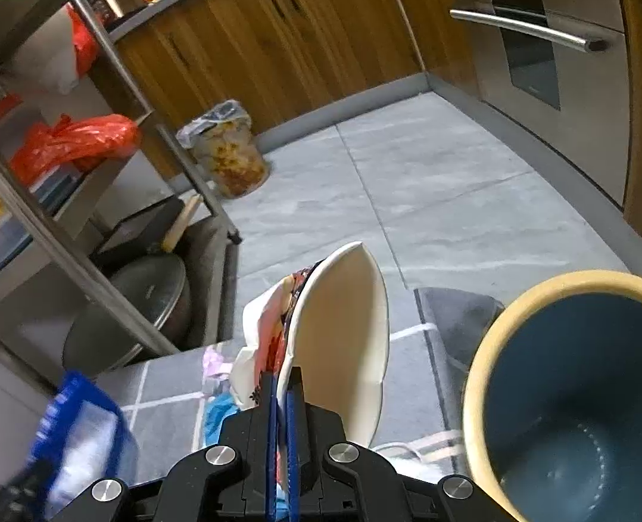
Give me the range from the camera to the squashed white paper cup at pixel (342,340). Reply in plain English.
I'd estimate 14.0 centimetres.
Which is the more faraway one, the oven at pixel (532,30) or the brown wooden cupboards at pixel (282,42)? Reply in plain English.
The more distant is the brown wooden cupboards.
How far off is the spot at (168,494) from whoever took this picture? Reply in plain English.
Roughly 5.6 centimetres.
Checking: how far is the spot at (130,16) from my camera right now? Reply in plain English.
Approximately 109.5 centimetres.
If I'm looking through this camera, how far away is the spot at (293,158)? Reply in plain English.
138.1 centimetres.
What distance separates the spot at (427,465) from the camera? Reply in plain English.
That's 25.6 centimetres.
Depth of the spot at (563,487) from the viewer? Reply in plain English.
Its depth is about 31.9 centimetres.
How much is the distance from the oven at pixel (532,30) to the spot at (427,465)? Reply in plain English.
They're about 67.7 centimetres apart.
